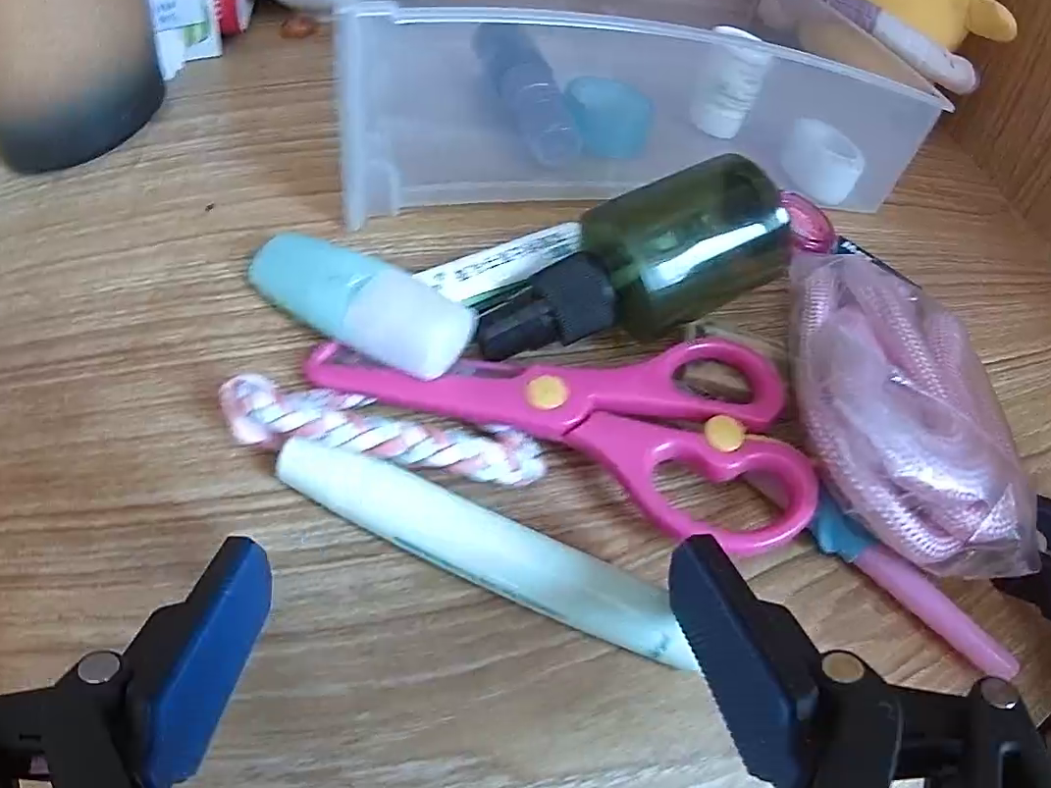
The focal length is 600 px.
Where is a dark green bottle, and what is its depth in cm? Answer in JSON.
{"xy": [669, 249], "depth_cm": 14.7}
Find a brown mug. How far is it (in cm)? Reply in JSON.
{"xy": [48, 2], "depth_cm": 14.5}
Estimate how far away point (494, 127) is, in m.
0.175
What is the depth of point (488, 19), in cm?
13.9
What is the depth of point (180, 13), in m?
0.240
